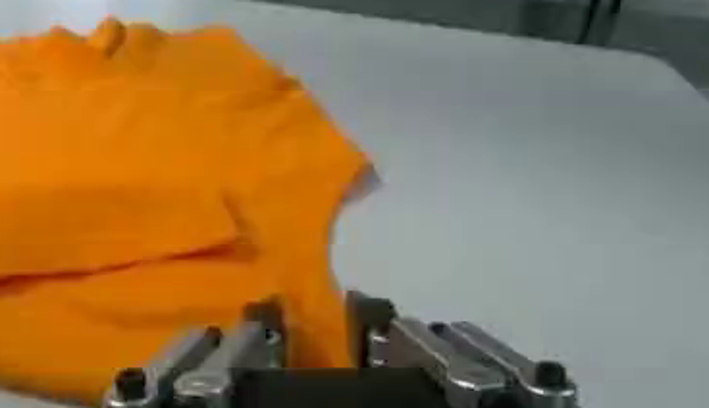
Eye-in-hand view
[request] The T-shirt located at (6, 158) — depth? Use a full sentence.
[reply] Seen from the camera, the T-shirt located at (6, 158) lies at a depth of 33.9 cm.
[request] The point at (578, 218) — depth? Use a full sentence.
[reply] Seen from the camera, the point at (578, 218) lies at a depth of 38.1 cm.
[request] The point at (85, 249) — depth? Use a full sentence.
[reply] Seen from the camera, the point at (85, 249) lies at a depth of 28.7 cm.
